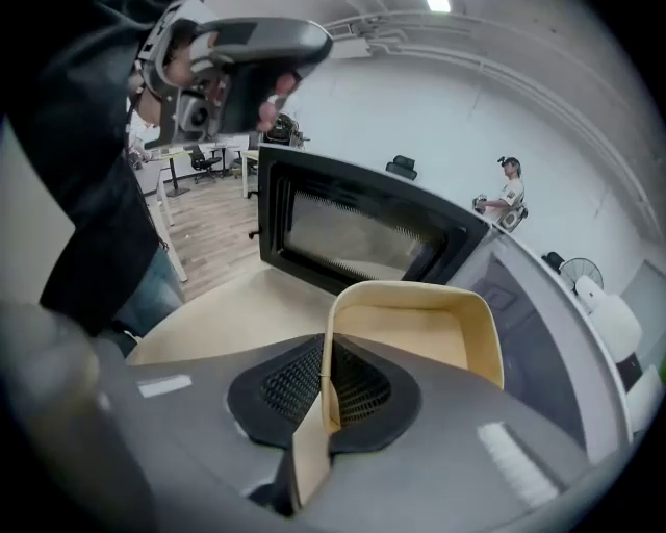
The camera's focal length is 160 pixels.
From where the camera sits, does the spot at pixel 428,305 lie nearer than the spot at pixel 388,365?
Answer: No
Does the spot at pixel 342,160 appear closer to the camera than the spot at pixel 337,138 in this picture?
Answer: Yes
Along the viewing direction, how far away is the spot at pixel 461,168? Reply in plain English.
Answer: Approximately 178.7 centimetres.
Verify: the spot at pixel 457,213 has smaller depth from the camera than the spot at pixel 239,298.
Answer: Yes
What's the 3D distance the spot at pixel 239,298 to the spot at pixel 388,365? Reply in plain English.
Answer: I'd say 30.6 centimetres.
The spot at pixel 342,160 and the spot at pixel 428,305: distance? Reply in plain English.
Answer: ~19.3 centimetres
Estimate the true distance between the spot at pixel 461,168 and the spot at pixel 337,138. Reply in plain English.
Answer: It comes to 239.9 centimetres.
